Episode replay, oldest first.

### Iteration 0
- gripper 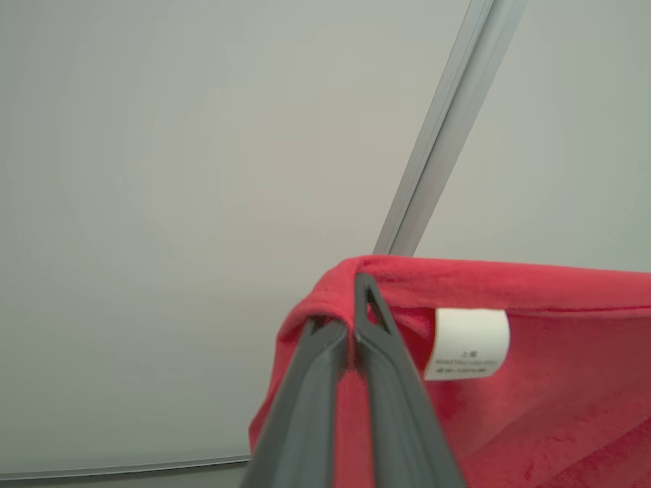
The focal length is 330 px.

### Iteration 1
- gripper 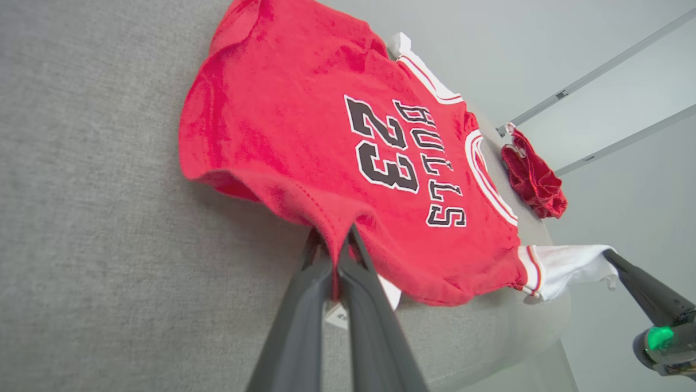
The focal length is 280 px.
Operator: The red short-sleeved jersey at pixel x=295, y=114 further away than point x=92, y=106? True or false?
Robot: True
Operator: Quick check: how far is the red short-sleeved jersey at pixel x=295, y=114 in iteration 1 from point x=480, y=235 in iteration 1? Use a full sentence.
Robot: The vector from the red short-sleeved jersey at pixel x=295, y=114 in iteration 1 to point x=480, y=235 in iteration 1 has a length of 24.9 centimetres.
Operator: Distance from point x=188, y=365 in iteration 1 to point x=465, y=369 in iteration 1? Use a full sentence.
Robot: The 3D distance between point x=465, y=369 in iteration 1 and point x=188, y=365 in iteration 1 comes to 22.9 centimetres.
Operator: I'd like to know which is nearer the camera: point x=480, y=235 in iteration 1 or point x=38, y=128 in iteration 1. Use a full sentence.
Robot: The nearer to the camera, of point x=480, y=235 in iteration 1 and point x=38, y=128 in iteration 1, is point x=38, y=128 in iteration 1.
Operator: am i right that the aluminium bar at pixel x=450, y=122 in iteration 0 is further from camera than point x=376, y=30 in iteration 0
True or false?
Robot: True
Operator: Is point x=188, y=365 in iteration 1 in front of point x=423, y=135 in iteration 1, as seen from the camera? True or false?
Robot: True
